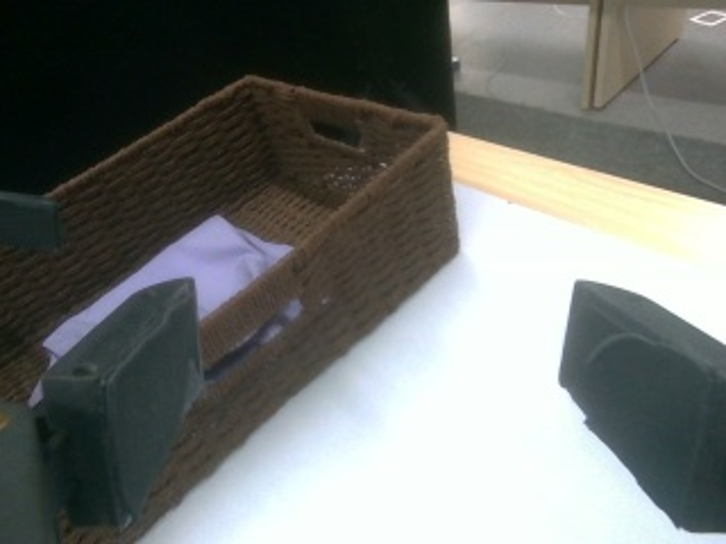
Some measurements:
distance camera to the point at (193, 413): 0.298 m
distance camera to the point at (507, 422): 0.310 m
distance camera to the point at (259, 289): 0.285 m
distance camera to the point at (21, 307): 0.432 m
